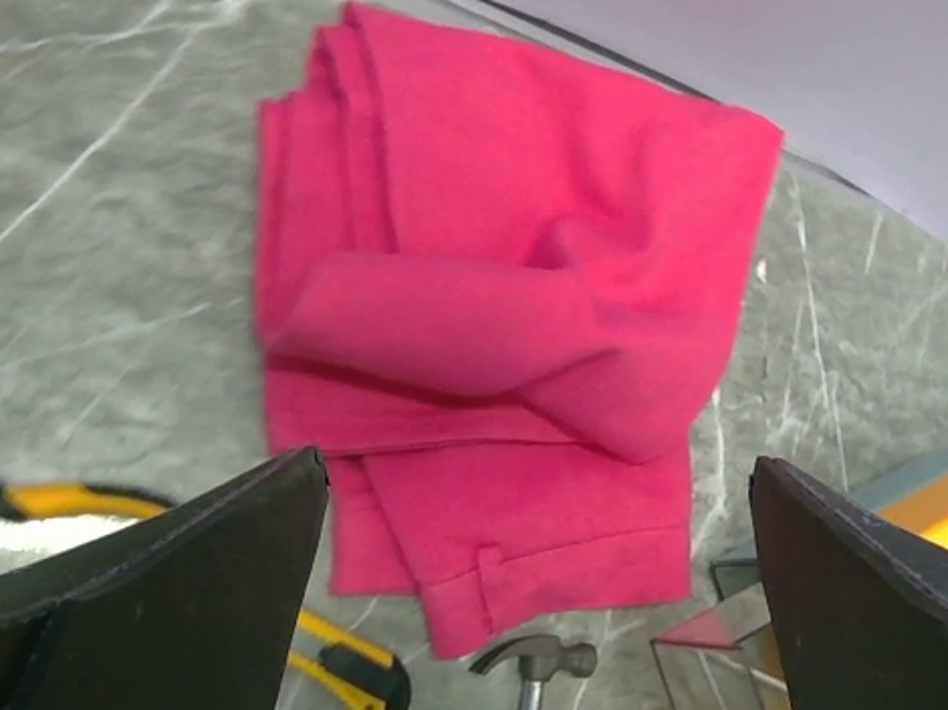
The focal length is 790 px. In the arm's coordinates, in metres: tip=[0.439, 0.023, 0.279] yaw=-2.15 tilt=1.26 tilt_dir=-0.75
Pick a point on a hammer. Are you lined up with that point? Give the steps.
Hammer: pixel (541, 656)
Spot straight below the gripper: (293, 576)
Error right in the picture ≈ 0.125 m
Error up in the picture ≈ -0.033 m
Picture right, in the arm's axes = (cos(yaw), sin(yaw)) = (cos(-2.15), sin(-2.15)) = (-0.547, -0.837)
Picture up, in the arm's axes = (-sin(yaw), cos(yaw)) = (0.837, -0.547)
Move = error right × picture right + error up × picture up = 0.125 × (-0.547, -0.837) + (-0.033) × (0.837, -0.547) = (-0.096, -0.087) m
New position = tip + move = (0.439, 0.023) + (-0.096, -0.087) = (0.343, -0.064) m
Length of the move = √((-0.096)² + (-0.087)²) = 0.130 m
Lined up (within 0.02 m)? 0.130 ≥ 0.02, so no
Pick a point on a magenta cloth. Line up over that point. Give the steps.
Magenta cloth: pixel (511, 226)
Spot straight below the gripper: (293, 576)
Error right in the picture ≈ 0.088 m
Error up in the picture ≈ 0.191 m
Picture right, in the arm's axes = (cos(yaw), sin(yaw)) = (cos(-2.15), sin(-2.15)) = (-0.547, -0.837)
Picture up, in the arm's axes = (-sin(yaw), cos(yaw)) = (0.837, -0.547)
Move = error right × picture right + error up × picture up = 0.088 × (-0.547, -0.837) + 0.191 × (0.837, -0.547) = (0.112, -0.178) m
New position = tip + move = (0.439, 0.023) + (0.112, -0.178) = (0.551, -0.155) m
Length of the move = √(0.112² + (-0.178)²) = 0.210 m
Lined up to begin with (within 0.02 m)? 0.210 ≥ 0.02, so no
